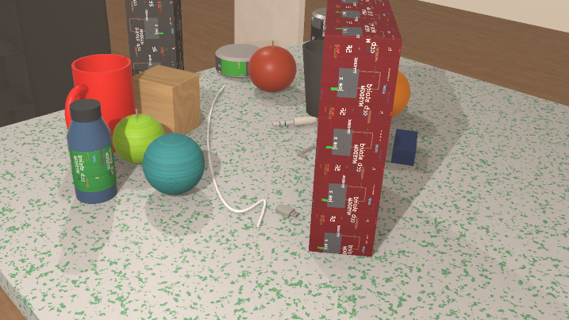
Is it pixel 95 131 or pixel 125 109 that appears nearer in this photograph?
pixel 95 131

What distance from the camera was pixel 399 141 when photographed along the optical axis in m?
0.704

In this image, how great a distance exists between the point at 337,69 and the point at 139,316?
0.255 meters

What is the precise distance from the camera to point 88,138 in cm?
55.7

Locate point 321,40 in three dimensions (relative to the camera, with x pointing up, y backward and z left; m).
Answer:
(0.171, -0.807, -0.053)

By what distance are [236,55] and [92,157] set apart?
416 mm

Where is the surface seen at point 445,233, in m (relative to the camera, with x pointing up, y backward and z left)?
(-0.074, -0.573, -0.161)

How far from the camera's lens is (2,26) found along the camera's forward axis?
2434mm

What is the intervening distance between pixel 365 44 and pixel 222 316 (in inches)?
9.66

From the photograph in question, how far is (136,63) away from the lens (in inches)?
31.02

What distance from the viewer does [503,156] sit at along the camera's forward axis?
2.373ft

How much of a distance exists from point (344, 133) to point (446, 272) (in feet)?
0.539

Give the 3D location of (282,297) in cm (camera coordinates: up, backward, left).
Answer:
(-11.7, -48.2, 0.2)

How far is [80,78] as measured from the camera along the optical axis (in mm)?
647

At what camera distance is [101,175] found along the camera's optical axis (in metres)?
0.581

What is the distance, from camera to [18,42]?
2364 millimetres

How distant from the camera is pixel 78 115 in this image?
1.806 ft

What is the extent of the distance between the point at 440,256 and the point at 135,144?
13.74 inches

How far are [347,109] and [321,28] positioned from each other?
0.402m
